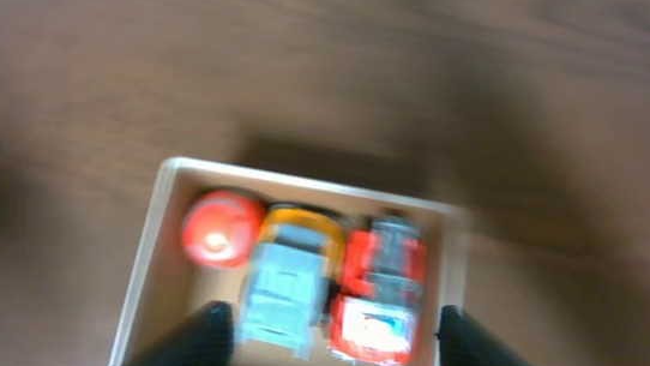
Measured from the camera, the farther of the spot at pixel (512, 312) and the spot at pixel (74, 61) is the spot at pixel (74, 61).
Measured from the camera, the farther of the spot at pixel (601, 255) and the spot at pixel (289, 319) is the spot at pixel (601, 255).
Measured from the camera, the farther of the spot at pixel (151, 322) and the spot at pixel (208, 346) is the spot at pixel (151, 322).
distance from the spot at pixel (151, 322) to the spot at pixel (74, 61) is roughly 27.3 cm
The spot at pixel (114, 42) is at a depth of 38.2 cm.
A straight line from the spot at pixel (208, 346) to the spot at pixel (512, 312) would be 30.9 cm long.
